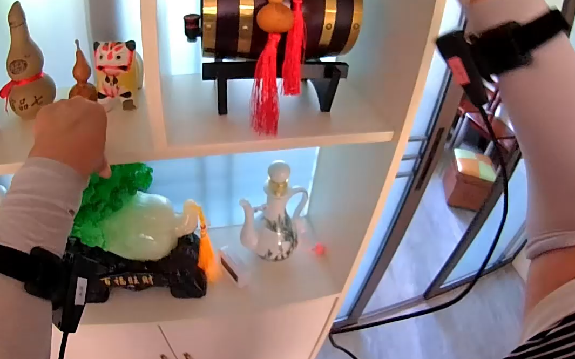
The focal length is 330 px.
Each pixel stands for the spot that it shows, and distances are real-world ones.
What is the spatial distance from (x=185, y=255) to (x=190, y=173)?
19.9 centimetres

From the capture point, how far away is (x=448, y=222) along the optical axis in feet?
7.03

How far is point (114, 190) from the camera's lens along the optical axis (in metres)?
0.47

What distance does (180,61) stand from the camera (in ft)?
1.69

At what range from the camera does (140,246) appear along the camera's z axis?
549mm

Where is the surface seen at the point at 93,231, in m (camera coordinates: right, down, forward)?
(-0.326, 0.093, 0.488)

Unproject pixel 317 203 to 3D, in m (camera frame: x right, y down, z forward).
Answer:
(0.072, 0.058, 0.789)

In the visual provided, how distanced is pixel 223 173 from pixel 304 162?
0.18 metres

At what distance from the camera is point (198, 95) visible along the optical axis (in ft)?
1.78

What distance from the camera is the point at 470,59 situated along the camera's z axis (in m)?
0.23

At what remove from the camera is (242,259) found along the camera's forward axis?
2.223ft

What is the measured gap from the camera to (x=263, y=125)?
1.321 ft

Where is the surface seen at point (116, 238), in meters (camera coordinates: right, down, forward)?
(-0.299, 0.107, 0.524)

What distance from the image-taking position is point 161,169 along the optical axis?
728 millimetres

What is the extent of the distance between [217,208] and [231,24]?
521 mm
